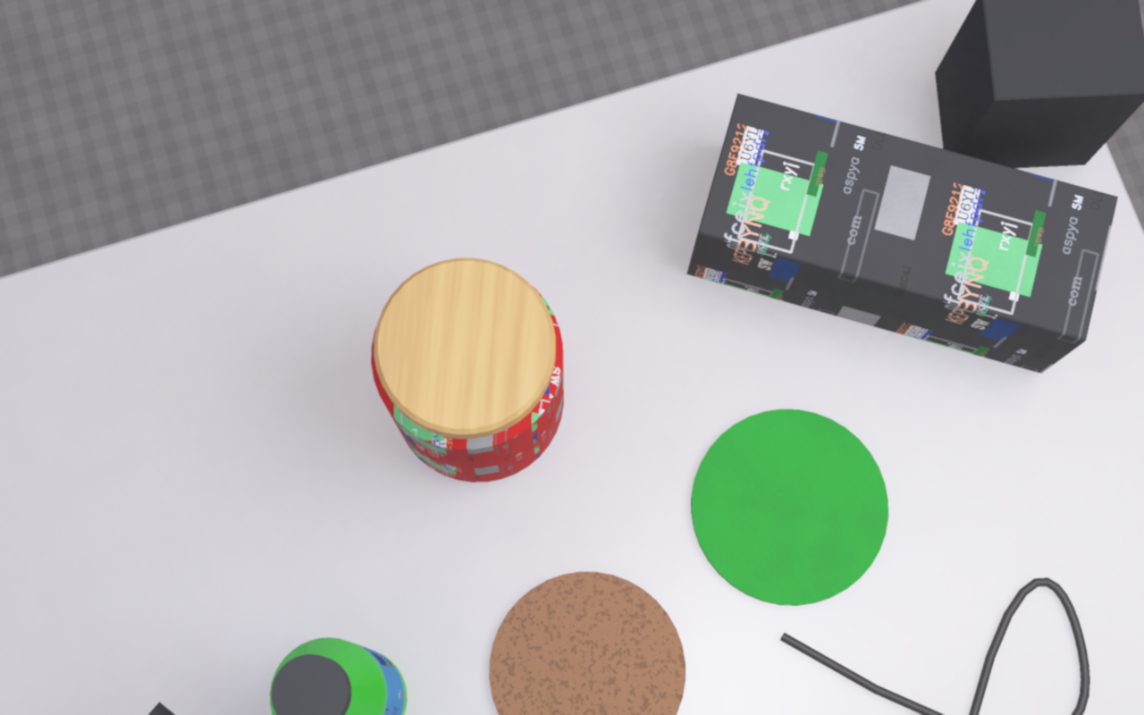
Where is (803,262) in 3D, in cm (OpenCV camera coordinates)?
(10.8, -4.5, 74.2)

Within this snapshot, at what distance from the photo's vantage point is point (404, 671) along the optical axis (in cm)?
76.9

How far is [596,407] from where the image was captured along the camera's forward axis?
2.621 feet

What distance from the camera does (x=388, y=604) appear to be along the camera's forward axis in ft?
2.547

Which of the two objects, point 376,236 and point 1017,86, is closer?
point 1017,86

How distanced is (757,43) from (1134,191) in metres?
0.439

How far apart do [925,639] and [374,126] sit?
1101mm

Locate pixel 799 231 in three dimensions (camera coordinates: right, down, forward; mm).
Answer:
(107, -60, 745)

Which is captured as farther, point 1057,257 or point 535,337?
point 1057,257

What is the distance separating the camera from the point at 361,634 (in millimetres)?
773

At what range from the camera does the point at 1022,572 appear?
781 millimetres

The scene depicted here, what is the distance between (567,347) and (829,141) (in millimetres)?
167

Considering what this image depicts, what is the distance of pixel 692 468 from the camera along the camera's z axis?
792 mm

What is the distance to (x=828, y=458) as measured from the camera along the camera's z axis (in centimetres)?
78.9

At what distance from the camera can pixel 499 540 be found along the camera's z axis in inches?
30.85

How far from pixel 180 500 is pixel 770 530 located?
294 mm
